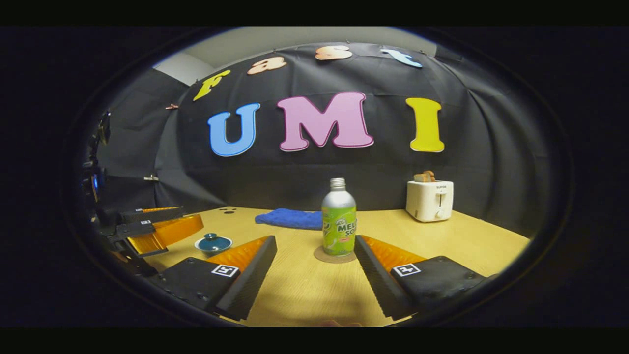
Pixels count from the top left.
Query: Is the separation between the point at 262,212 and the camera under 110 centimetres?
Result: Yes.
Query: Camera-to-point at 247,100 range, in centimeters? Say it as you would aloud.
Result: Sixty-two centimetres.
Query: Does the point at 360,80 lie farther from the camera than the point at 217,136?
Result: No.
Query: Does the point at 421,140 lie farther from the camera than the point at 273,74?
Result: No.
Query: Between the point at 360,80 and the point at 404,180, what's the distance, in centimeters? Say it as you would aloud.
Result: Fifty-three centimetres.
Query: Could you work out the distance between the point at 262,212 and the point at 217,136, in centimeters? Say it as you would aloud.
Result: Forty-nine centimetres.
